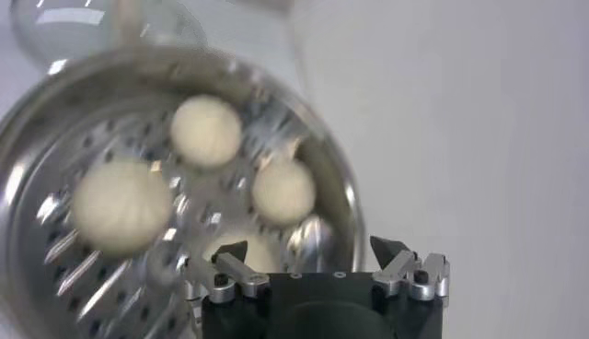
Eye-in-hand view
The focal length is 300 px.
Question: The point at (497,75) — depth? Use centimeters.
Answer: 41 cm.

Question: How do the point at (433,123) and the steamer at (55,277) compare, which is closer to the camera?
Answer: The steamer at (55,277).

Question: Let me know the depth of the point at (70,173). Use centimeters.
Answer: 26 cm.

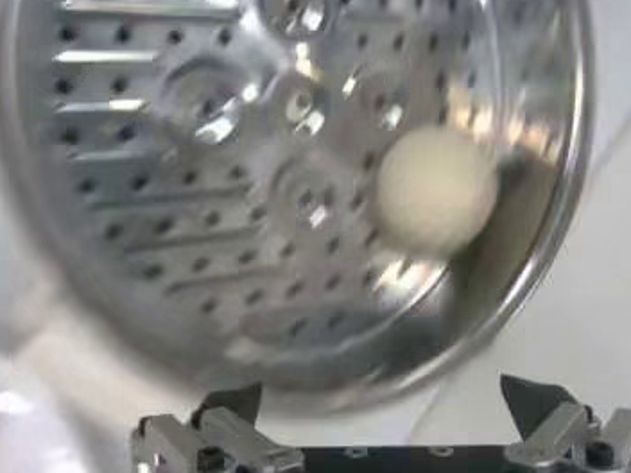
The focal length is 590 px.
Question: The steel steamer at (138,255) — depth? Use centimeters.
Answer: 31 cm.

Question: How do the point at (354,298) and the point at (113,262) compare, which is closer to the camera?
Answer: The point at (113,262).

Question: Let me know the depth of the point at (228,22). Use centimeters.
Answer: 31 cm.

